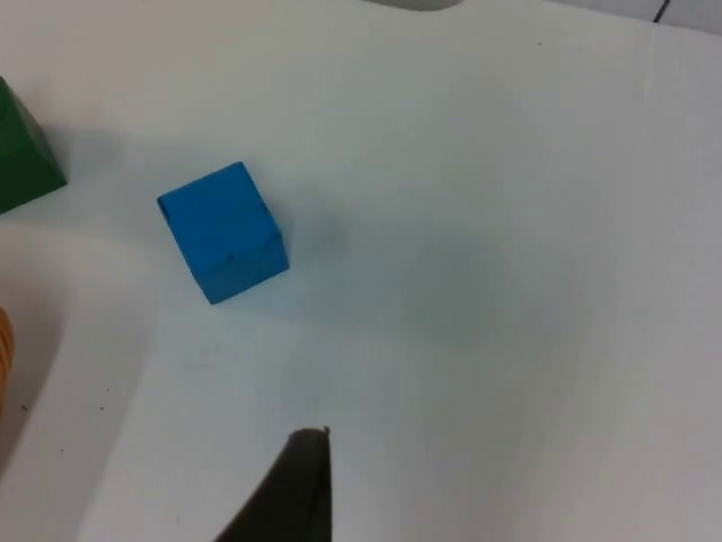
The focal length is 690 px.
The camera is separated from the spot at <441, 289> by 394 millimeters.
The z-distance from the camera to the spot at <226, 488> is 357 millimeters.
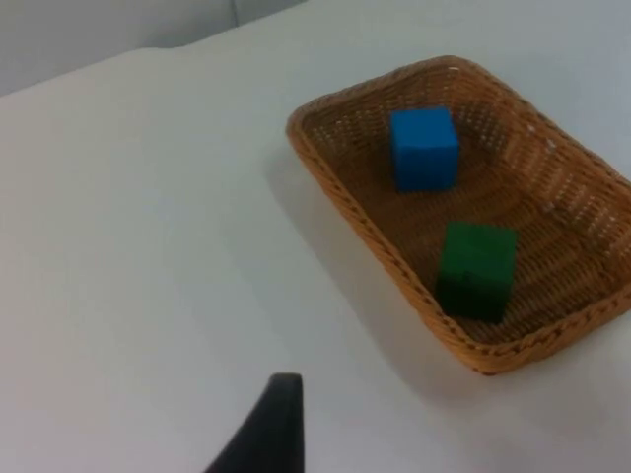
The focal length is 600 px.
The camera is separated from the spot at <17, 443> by 412 millimeters.
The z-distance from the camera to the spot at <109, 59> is 712 millimeters.
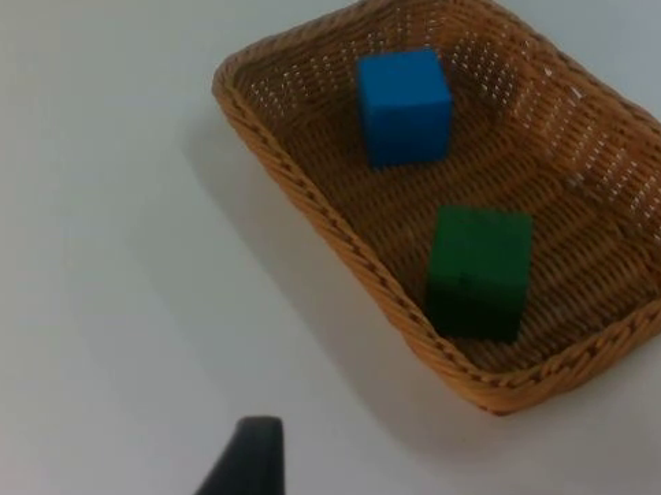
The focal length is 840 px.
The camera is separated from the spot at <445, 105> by 502 millimeters.
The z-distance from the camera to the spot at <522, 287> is 411 millimeters.
